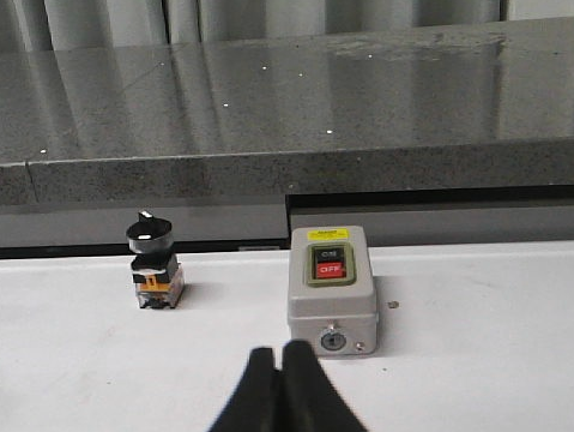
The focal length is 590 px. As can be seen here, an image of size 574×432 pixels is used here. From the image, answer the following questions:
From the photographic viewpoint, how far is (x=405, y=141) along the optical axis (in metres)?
0.493

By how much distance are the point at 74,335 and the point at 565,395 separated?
33.4cm

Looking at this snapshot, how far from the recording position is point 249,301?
464mm

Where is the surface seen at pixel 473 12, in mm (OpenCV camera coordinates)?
(319, -347, 1030)

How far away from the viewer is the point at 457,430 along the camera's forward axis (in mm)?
333

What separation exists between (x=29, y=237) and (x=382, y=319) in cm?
34.3

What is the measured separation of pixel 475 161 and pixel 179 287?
25.8cm

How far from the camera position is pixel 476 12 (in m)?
1.026

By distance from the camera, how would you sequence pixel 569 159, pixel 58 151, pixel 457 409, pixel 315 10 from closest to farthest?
1. pixel 457 409
2. pixel 569 159
3. pixel 58 151
4. pixel 315 10

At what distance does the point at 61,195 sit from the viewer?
0.517 m

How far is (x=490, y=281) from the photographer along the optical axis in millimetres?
467

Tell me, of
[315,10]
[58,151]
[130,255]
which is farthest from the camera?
[315,10]

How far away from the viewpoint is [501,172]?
1.580 feet

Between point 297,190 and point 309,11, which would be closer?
point 297,190

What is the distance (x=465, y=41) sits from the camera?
875 millimetres

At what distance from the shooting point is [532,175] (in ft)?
1.578

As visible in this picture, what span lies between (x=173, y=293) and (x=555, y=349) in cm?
27.5

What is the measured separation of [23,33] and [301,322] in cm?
93.3

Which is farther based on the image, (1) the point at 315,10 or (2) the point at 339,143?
(1) the point at 315,10

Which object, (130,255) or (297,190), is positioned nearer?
(297,190)

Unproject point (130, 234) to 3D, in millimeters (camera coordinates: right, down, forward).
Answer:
(-118, 14, 441)

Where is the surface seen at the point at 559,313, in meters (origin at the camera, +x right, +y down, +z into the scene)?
(0.193, 0.069, 0.425)

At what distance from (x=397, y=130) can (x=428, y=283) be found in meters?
0.140
